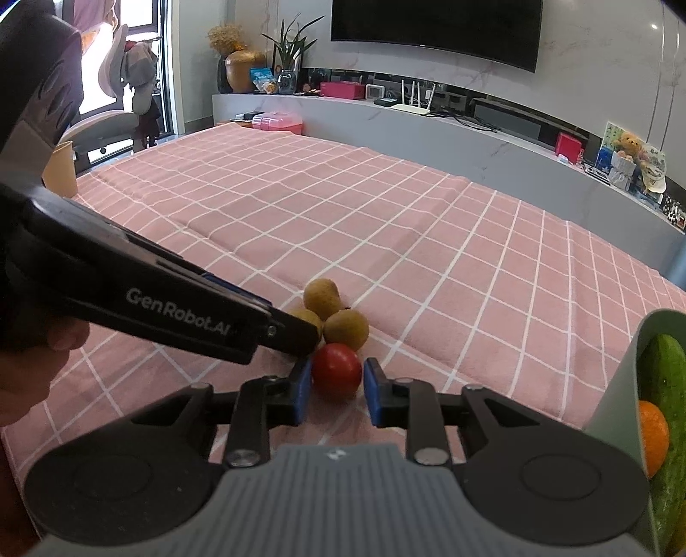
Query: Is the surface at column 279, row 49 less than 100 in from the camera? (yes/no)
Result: Yes
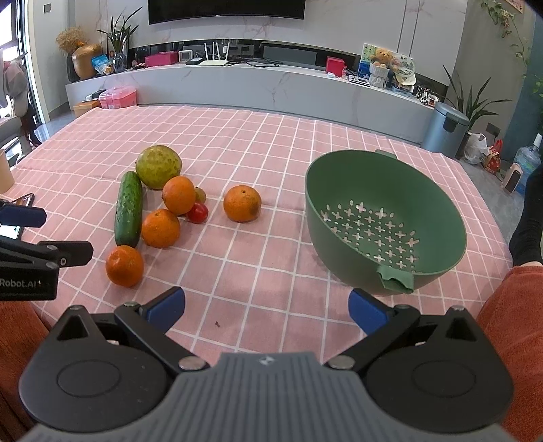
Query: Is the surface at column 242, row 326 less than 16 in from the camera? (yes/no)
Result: Yes
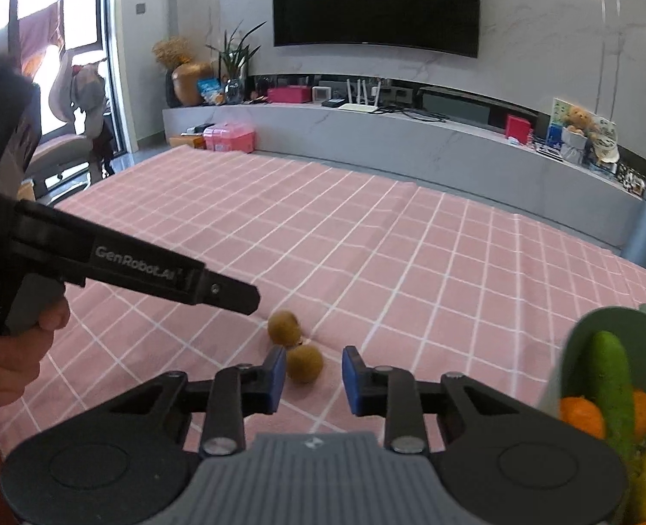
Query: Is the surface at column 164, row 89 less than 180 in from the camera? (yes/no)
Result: Yes
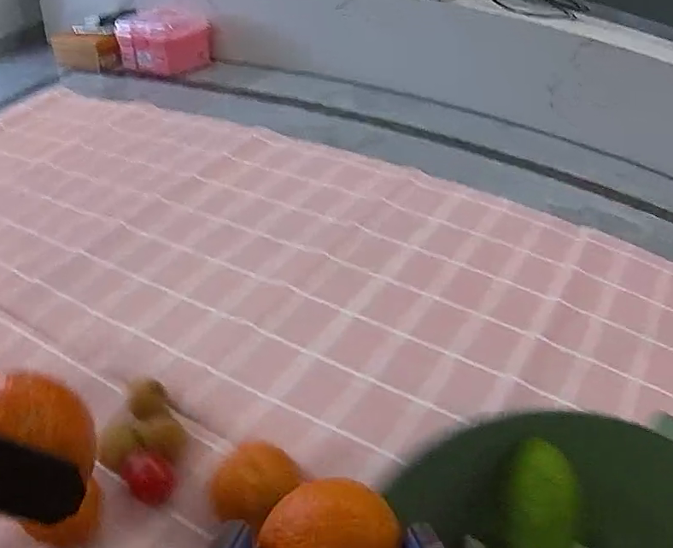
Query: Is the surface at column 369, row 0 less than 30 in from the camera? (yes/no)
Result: No
